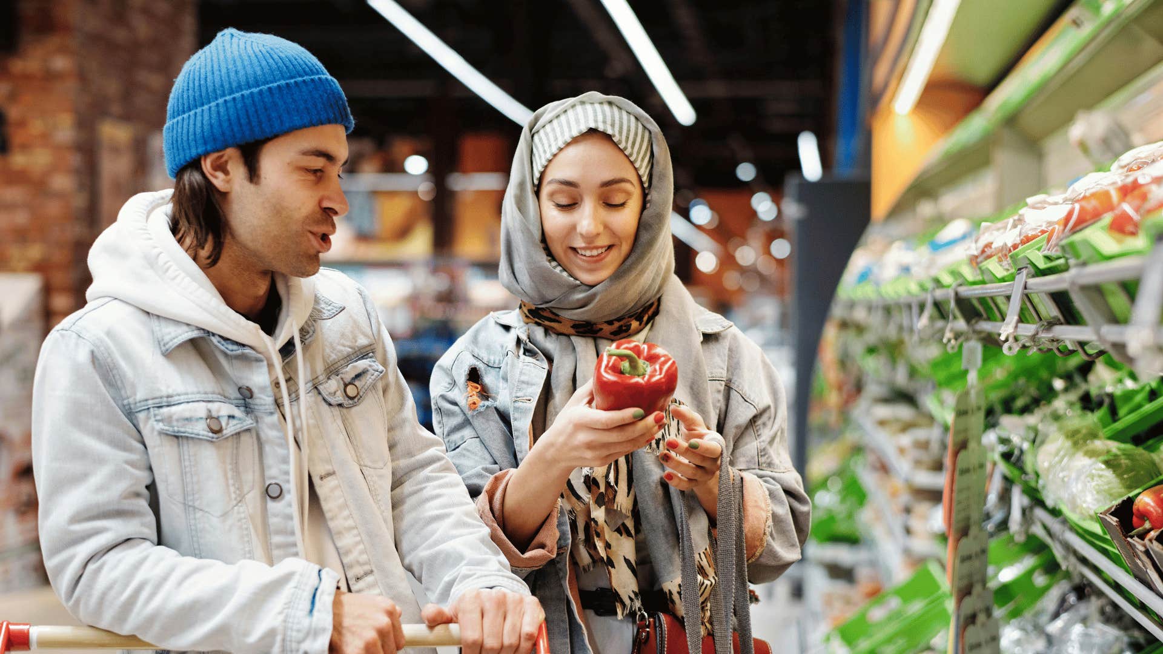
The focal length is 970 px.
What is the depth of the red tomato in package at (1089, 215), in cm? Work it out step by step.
Endpoints: (1058, 238), (1122, 197)
Real size ≈ 10.0 cm
Apparent size = sqrt((1122 - 1058)^2 + (238 - 197)^2) = 76 px
Distance = focal length * real size / apparent size = 970 * 10.0 / 76 = 127.6 cm
